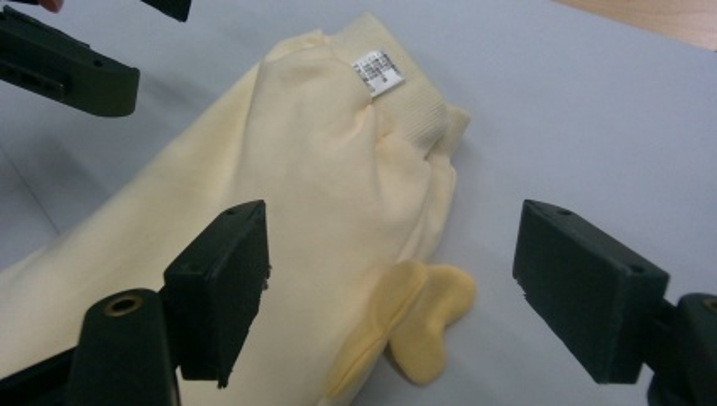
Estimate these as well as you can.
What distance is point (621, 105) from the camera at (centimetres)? Close to 18.6 cm.
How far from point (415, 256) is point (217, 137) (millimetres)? Around 114 mm.
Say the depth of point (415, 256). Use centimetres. It's roughly 14.2 cm from the lens.
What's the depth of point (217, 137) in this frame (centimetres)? About 18.3 cm from the camera.
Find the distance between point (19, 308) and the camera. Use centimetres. Maybe 17.2 cm.
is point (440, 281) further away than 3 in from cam Yes
